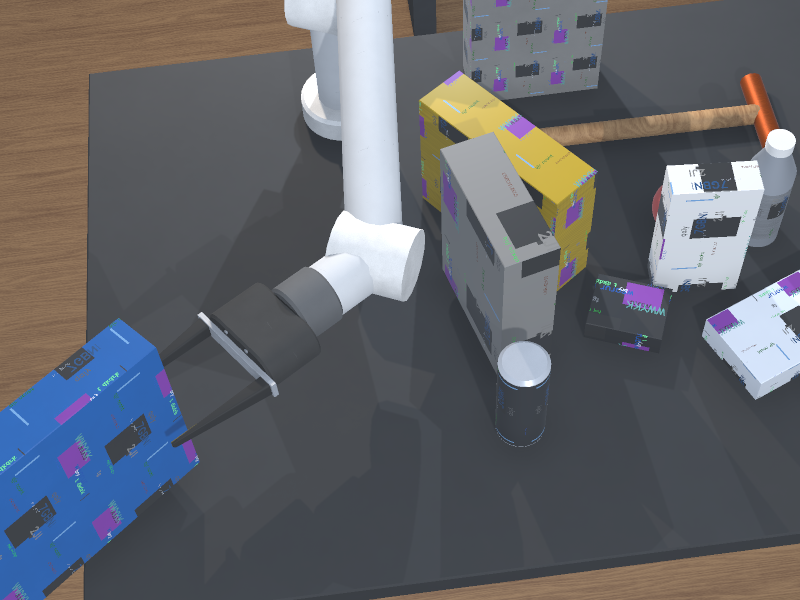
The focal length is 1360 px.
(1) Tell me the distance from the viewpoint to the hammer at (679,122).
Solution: 1.65 m
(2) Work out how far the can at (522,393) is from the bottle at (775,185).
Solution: 0.39 m
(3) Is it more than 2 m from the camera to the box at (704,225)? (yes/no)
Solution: No
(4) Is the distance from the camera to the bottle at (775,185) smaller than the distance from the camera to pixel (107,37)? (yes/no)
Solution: Yes
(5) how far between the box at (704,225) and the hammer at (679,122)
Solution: 0.25 m
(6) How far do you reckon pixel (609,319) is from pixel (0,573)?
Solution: 0.68 m
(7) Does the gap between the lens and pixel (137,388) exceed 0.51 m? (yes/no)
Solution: Yes
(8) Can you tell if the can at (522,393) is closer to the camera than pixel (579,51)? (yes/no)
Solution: Yes
